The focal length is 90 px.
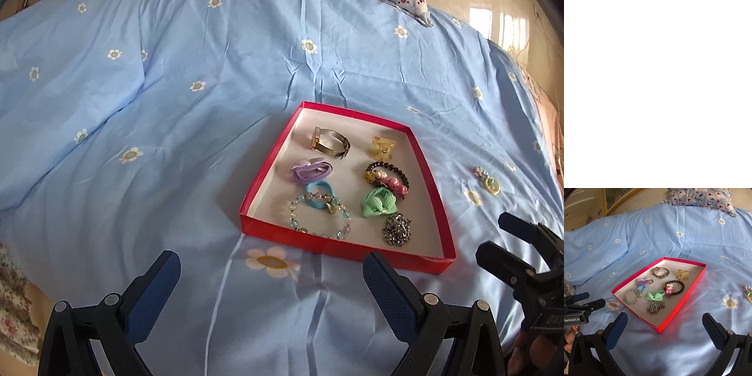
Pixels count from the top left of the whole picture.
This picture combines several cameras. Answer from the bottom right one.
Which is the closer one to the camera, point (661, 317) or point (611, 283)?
point (661, 317)

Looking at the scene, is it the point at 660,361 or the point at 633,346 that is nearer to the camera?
the point at 660,361

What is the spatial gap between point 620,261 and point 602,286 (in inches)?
13.56

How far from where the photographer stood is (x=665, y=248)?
59.1cm

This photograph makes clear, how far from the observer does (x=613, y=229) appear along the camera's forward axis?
0.76m

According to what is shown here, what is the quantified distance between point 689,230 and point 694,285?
46.5cm

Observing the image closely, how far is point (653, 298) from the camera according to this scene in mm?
228

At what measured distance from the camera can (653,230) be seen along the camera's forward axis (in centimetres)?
63.2

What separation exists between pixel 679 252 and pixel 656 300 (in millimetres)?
407

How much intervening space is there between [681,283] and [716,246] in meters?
0.39

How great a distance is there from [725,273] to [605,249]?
905 millimetres

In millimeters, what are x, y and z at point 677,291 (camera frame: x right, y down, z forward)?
(56, 26, 248)

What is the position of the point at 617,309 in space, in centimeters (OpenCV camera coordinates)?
(-12.0, 7.8, 23.6)

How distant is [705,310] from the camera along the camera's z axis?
16.5 centimetres

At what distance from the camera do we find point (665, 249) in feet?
1.93

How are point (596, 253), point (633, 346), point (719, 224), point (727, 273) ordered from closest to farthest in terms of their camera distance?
1. point (633, 346)
2. point (727, 273)
3. point (719, 224)
4. point (596, 253)

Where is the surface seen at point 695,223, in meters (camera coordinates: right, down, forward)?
(0.250, -0.408, 0.474)

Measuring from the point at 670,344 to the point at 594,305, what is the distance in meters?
0.15

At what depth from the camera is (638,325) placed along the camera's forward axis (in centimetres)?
17.7

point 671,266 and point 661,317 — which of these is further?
point 671,266

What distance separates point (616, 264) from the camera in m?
0.65

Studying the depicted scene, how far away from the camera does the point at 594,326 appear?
0.17m

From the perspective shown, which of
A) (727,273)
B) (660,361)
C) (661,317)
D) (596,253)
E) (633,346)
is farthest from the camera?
(596,253)
